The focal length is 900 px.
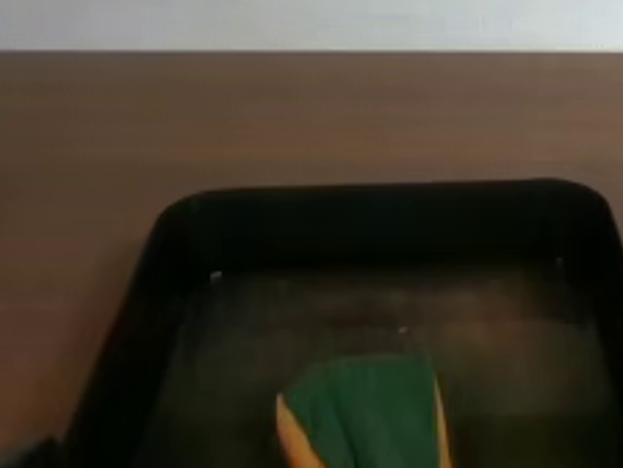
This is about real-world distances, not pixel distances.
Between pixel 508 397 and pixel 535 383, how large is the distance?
0.50 inches

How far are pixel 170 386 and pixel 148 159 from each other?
18.5 centimetres

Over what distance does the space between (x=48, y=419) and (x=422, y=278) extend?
15.3 centimetres

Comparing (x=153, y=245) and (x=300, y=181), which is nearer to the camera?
(x=153, y=245)

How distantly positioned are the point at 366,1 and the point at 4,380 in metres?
0.340

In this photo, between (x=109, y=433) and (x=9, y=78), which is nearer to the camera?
(x=109, y=433)

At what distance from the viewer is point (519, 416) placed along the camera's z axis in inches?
12.79

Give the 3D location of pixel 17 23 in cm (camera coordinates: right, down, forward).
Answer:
(-19.0, -14.2, 64.9)

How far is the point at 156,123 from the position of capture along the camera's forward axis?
550mm

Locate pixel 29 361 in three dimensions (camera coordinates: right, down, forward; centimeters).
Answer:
(-10.5, 4.8, 38.7)

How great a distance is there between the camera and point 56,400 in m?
0.367

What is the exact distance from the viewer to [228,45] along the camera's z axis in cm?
63.4

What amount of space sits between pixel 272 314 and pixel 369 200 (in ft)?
0.203

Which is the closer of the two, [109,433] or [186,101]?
[109,433]

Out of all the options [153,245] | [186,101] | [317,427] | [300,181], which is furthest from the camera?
[186,101]

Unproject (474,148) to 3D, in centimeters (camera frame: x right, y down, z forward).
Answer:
(9.1, -4.7, 49.3)

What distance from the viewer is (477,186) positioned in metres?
0.385

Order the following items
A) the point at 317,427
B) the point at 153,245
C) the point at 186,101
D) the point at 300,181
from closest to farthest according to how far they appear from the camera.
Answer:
the point at 317,427, the point at 153,245, the point at 300,181, the point at 186,101

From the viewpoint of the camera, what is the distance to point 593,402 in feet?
1.065

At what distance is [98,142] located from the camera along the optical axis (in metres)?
0.536

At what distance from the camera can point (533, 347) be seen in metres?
0.352

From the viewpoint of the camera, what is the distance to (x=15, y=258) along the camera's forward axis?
0.449 metres

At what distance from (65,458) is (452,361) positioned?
13.9cm
